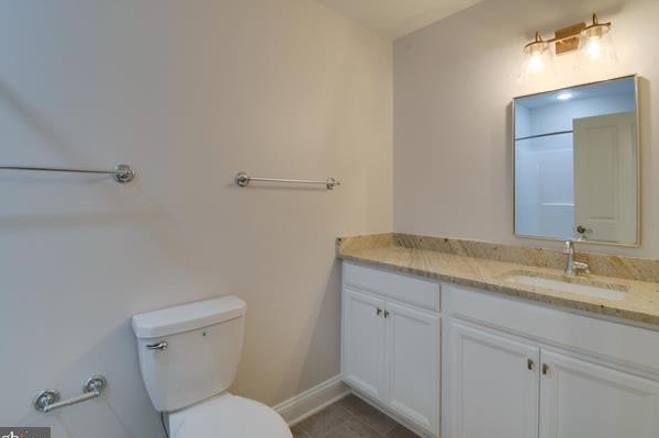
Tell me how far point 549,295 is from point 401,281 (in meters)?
0.65

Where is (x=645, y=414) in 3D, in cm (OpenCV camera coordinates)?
(98, 61, 103)

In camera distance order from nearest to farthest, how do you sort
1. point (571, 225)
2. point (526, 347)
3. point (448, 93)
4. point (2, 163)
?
point (2, 163), point (526, 347), point (571, 225), point (448, 93)

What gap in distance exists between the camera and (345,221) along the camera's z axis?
6.74 feet

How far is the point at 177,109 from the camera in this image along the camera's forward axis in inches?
54.3

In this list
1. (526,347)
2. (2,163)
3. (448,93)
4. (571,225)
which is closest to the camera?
(2,163)

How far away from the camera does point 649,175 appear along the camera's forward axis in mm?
1396

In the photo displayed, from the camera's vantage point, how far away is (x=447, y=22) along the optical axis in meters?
2.02

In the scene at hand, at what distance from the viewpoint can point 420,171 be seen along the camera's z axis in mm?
2201

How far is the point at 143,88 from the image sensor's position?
1291mm

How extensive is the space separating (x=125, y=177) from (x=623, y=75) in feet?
6.98

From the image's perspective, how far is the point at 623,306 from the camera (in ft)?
3.47

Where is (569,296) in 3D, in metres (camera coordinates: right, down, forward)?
(0.84, 0.27, 1.16)

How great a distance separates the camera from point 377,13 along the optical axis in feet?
6.51

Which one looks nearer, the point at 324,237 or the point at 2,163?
the point at 2,163

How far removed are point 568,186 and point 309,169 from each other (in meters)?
1.31

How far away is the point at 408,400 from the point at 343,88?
70.2 inches

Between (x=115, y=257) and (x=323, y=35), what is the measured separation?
5.19 feet

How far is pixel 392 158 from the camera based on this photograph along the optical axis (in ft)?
7.71

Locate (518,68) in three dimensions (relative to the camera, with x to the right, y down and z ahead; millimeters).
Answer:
(1002, -797, 1739)

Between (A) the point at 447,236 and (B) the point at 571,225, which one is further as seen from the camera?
(A) the point at 447,236

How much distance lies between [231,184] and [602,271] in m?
1.76

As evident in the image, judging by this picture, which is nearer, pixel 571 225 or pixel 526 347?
pixel 526 347
